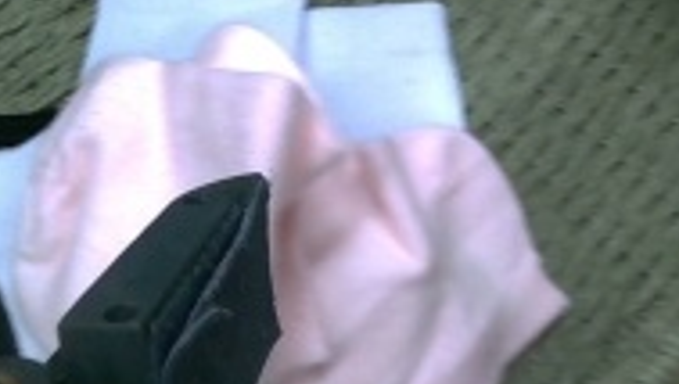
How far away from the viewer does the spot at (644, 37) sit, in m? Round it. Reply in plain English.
The depth of the spot at (644, 37) is 0.28 metres.
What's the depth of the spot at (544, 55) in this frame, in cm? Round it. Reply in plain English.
Seen from the camera, the spot at (544, 55) lies at a depth of 28 centimetres.
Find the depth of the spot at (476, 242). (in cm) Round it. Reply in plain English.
Measured from the camera, the spot at (476, 242) is 24 centimetres away.
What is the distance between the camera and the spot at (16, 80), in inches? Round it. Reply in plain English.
In this image, the depth of the spot at (16, 80) is roughly 11 inches.
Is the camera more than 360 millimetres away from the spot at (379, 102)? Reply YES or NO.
NO
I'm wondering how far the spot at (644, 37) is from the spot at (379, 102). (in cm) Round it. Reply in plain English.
A straight line from the spot at (379, 102) to the spot at (644, 37) would be 11 centimetres long.
